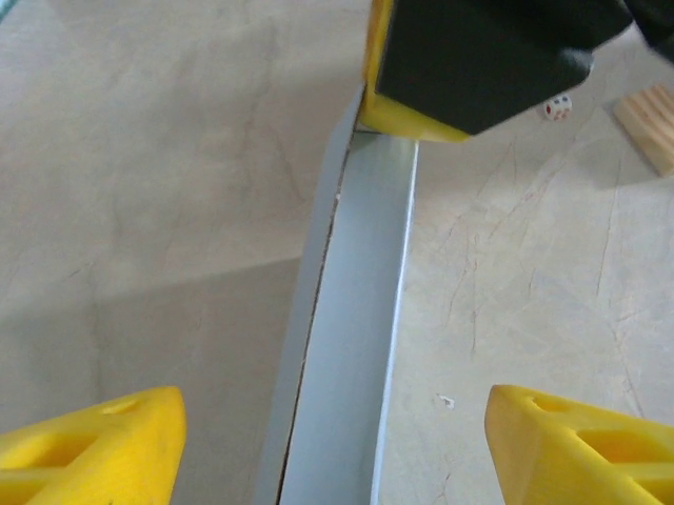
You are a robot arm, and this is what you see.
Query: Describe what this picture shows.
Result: A long grey channel-shaped piece stands between two yellow gripper fingers, with a black and yellow object at its far end and a small white die on the pale, scratched surface beyond.
Query: What's the distance from my viewpoint to the spot at pixel <353, 348>?
Result: 12.2 centimeters.
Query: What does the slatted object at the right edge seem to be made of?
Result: It seems to be made of wood.
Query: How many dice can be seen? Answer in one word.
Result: One
Query: Estimate depth: the spot at pixel <122, 417>.
Result: 7.5 centimeters.
